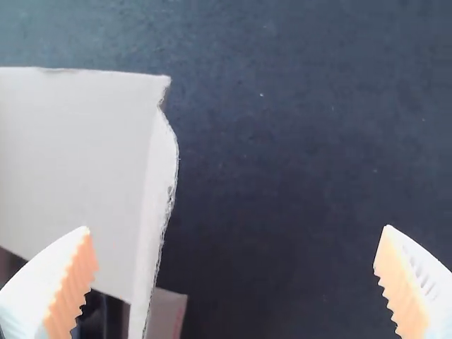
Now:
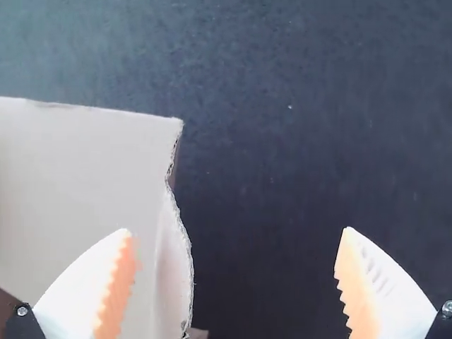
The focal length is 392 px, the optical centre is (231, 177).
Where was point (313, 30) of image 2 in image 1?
[285, 32]
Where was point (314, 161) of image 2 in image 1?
[284, 142]
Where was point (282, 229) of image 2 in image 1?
[255, 201]
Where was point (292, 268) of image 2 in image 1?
[265, 237]
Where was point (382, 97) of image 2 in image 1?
[345, 89]
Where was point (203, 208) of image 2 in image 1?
[184, 183]
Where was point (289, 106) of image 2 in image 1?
[261, 95]
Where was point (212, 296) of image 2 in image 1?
[192, 264]
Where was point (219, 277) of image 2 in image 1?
[198, 246]
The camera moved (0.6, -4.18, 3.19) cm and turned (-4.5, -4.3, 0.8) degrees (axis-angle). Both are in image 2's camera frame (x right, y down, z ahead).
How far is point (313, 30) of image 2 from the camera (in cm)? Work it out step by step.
Match in image 1: (285, 32)
Lens distortion: too large to triangulate
Depth ≈ 28.9 cm
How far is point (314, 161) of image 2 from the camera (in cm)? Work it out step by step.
Match in image 1: (284, 142)
Lens distortion: small
Without the rotation = (284, 142) rotated by (4.5, 4.3, -0.8) degrees = (314, 109)
Disparity in y = 109 - 161 = -52 px
Pixels from centre = 109 - 177 = -68 px
Depth = (focal length · move down - pixels from centre · move ahead) / disparity = (392 · (-4.18) - (-68) · 3.19) / (-52) = (-1638.56 - (-216.92)) / (-52) = -1421.64 / (-52) = 27.3 cm
